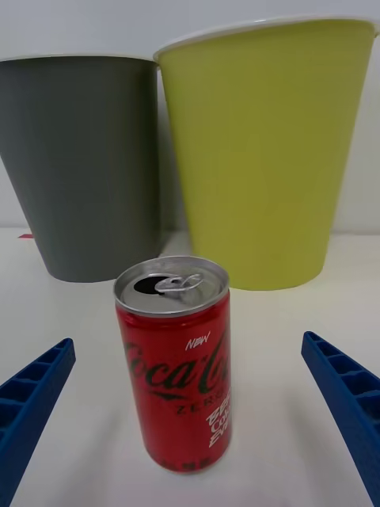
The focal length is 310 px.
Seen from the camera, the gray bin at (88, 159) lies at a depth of 12.0 in.
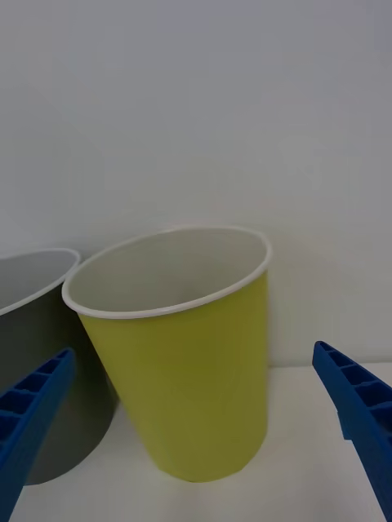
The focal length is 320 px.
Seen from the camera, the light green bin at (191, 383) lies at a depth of 10.6 in.
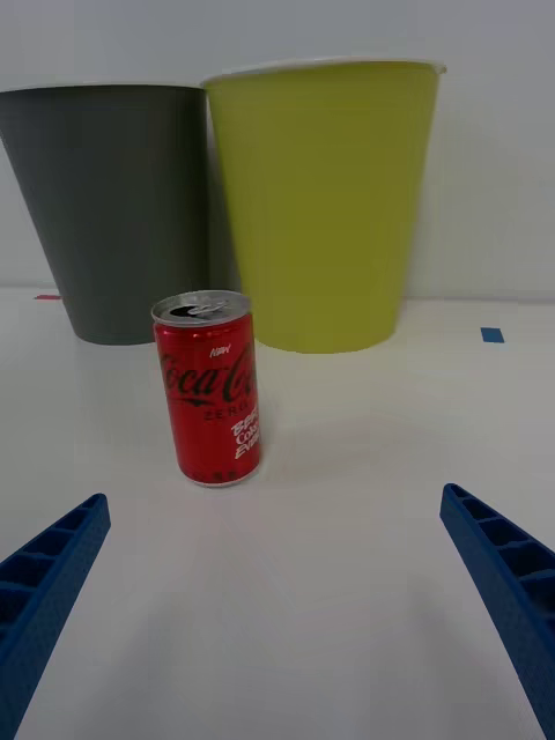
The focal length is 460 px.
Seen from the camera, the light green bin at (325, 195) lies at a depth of 13.7 in.
